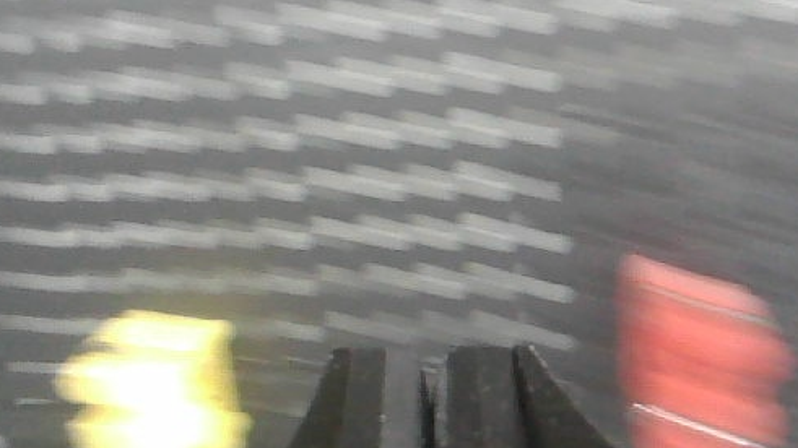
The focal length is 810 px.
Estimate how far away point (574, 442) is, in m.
0.087
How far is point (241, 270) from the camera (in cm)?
26.8
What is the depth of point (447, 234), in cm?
25.1
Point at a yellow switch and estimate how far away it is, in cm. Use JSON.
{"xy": [156, 409], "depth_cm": 23.8}
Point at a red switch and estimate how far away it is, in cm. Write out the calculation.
Pixel: (702, 382)
Edge pixels: (619, 377), (781, 387)
Size in pixels = √((781 - 619)² + (387 - 377)²) = 162 px
Physical size ≈ 4.7 cm
Distance = focal length · physical size / size in pixels = 810 · 4.7 / 162 = 23.5 cm
